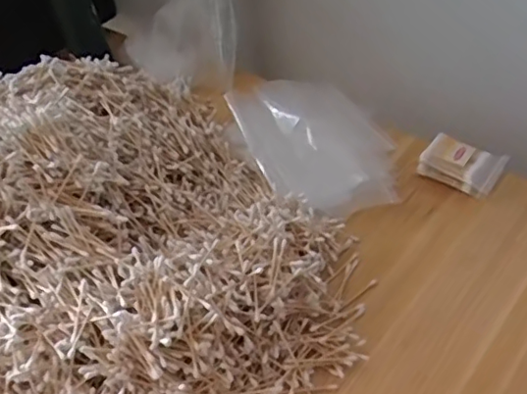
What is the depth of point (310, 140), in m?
0.666
